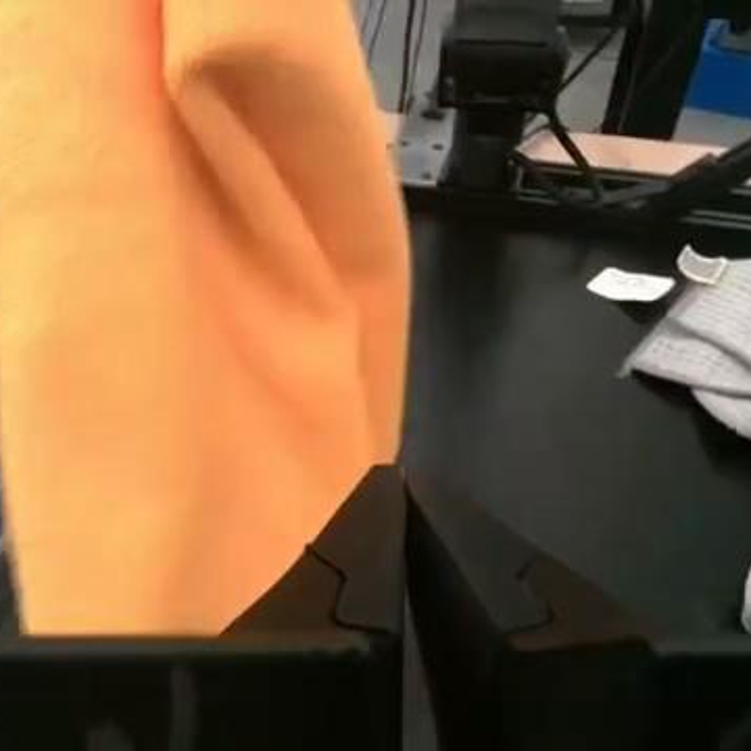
Is a leftward sweep from the image centre the one that risks meeting the small white tag located at (624, 288)? no
If the small white tag located at (624, 288) were dragged vertically to the bottom of the photo, would the bottom-left quarter contain it? no
